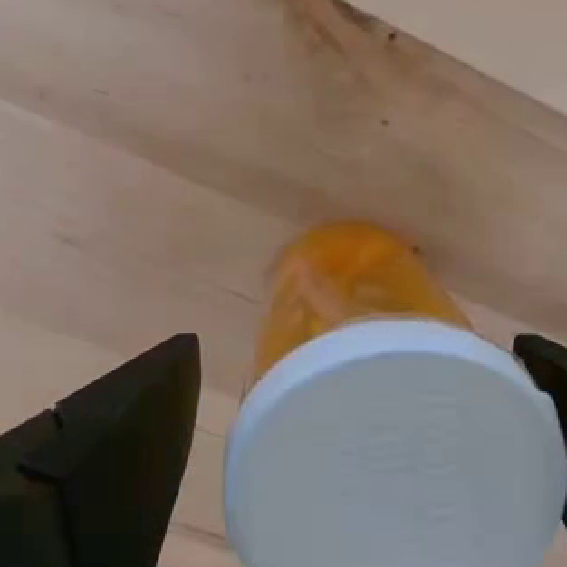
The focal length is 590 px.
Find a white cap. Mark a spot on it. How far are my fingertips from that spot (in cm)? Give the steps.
Where the fingertips would meet: at (363, 356), depth ≈ 10.9 cm
White cap: at (397, 468), depth ≈ 7.3 cm
Ahead = object depth - fingertip depth = 7.3 - 10.9 = -3.6 cm
Right of the fingertips ≈ 0.1 cm
Down from the fingertips ≈ 0.8 cm
Straight-line distance = √(ahead² + right² + down²) = √((-3.6)² + 0.1² + 0.8²) = 3.7 cm
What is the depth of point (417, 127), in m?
0.122
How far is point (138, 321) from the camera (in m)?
0.135
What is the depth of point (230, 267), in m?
0.131
